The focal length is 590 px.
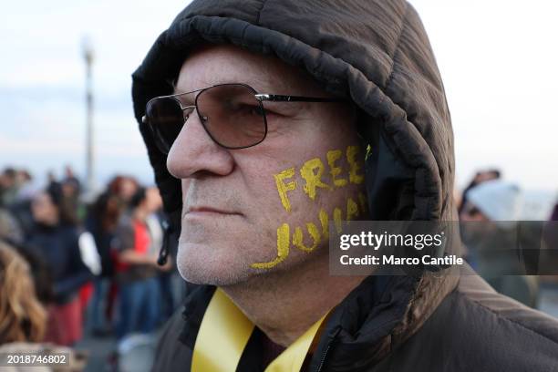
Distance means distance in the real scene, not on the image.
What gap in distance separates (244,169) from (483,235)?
1388mm

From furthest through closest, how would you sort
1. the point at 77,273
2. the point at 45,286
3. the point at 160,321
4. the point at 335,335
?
1. the point at 160,321
2. the point at 77,273
3. the point at 45,286
4. the point at 335,335

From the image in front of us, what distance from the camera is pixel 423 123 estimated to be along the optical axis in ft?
5.07

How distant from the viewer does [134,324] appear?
6.82m

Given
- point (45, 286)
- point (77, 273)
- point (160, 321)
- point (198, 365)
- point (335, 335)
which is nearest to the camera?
point (335, 335)

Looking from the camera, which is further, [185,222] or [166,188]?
[166,188]

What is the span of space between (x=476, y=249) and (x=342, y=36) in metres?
1.39

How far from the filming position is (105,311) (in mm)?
7523

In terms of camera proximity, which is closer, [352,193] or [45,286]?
[352,193]

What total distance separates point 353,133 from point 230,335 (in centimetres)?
75

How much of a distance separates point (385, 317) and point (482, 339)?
28 cm

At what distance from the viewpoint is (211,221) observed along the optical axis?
1613 mm

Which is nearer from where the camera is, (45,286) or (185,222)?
(185,222)

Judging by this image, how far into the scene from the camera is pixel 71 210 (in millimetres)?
6152

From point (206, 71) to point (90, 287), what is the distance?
542cm

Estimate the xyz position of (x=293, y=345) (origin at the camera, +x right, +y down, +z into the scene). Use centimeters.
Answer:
(4, 45, 168)

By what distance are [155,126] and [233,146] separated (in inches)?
17.3

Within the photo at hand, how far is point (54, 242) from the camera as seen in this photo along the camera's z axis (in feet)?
19.3

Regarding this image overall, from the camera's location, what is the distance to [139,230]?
22.4 ft

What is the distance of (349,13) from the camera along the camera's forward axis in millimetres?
1615

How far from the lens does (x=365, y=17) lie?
1.63 meters

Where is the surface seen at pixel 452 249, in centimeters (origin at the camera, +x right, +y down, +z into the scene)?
(49, 18, 167)

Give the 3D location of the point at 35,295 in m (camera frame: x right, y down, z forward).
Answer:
(-1.48, 0.67, 3.60)
